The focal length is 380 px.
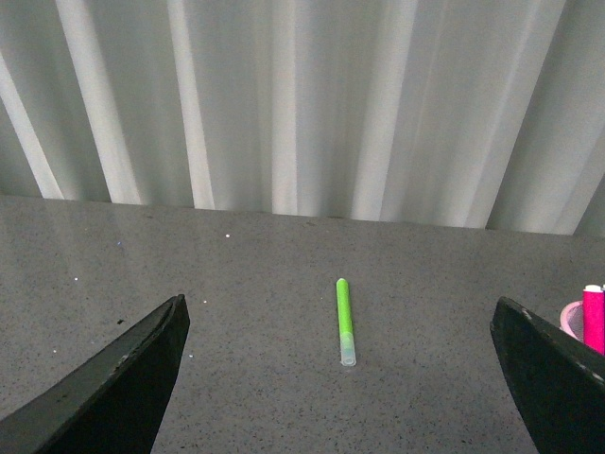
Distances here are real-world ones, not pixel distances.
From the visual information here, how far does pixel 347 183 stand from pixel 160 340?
61.9 centimetres

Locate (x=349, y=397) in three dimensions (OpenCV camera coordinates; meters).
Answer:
(0.048, 0.167, 0.379)

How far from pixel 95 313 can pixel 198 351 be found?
15.0 cm

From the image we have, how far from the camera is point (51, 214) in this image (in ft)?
2.17

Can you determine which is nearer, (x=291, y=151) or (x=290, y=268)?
(x=290, y=268)

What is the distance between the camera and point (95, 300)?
0.48 meters

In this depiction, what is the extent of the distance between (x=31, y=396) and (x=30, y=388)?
0.01 meters

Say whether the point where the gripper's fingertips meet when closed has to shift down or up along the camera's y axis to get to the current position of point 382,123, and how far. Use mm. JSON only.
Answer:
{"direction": "up", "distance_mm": 189}

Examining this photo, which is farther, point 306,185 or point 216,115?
point 306,185

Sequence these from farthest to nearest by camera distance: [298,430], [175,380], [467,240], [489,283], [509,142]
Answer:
[467,240] > [509,142] > [489,283] > [298,430] > [175,380]

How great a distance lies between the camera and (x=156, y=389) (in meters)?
0.08

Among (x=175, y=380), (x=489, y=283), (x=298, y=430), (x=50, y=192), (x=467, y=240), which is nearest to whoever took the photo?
(x=175, y=380)

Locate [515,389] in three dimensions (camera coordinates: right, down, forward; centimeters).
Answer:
(5.1, 3.8, 9.0)

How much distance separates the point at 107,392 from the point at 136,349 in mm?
11

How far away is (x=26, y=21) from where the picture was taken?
1.836 ft

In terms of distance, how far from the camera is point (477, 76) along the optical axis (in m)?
0.56

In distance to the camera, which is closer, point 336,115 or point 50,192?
point 336,115

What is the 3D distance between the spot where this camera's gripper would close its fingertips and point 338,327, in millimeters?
372

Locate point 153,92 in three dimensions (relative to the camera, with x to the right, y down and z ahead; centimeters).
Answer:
(-24.5, -23.1, 61.7)

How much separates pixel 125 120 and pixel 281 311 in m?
0.41

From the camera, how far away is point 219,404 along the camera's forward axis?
14.45 inches

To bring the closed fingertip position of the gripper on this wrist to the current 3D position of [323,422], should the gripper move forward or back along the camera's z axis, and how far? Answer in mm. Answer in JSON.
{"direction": "forward", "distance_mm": 254}

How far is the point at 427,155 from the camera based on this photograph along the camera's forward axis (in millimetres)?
647

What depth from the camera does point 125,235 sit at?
61.2cm

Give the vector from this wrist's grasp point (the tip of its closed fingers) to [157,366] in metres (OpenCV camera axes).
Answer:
(-0.041, 0.008, -0.019)

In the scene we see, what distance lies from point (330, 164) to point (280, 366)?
372mm

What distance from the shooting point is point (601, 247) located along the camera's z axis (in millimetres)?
653
